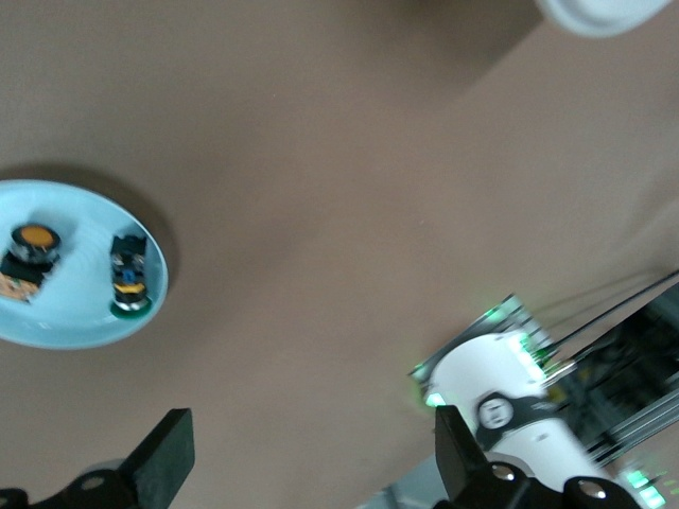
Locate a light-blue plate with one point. x=75, y=318
